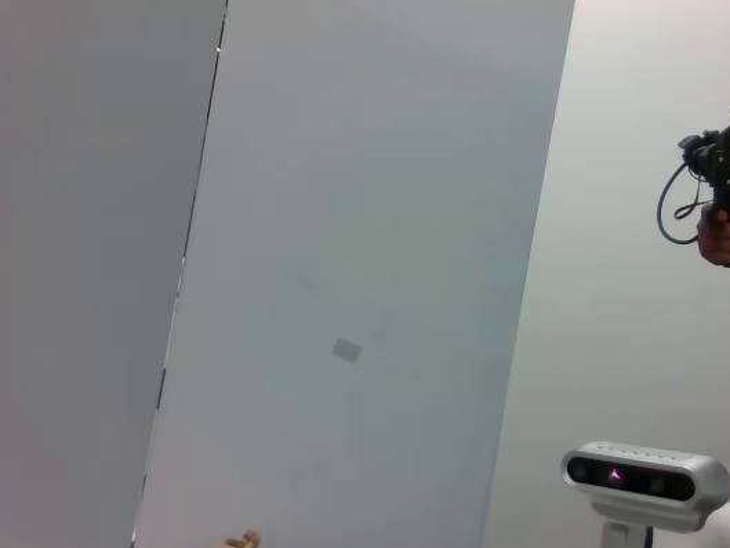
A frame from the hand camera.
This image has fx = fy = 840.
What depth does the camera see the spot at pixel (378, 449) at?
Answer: It's 95.3 centimeters away.
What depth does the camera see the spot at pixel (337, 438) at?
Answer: It's 94.2 centimeters away.
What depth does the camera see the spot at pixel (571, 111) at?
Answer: It's 205.7 centimeters away.
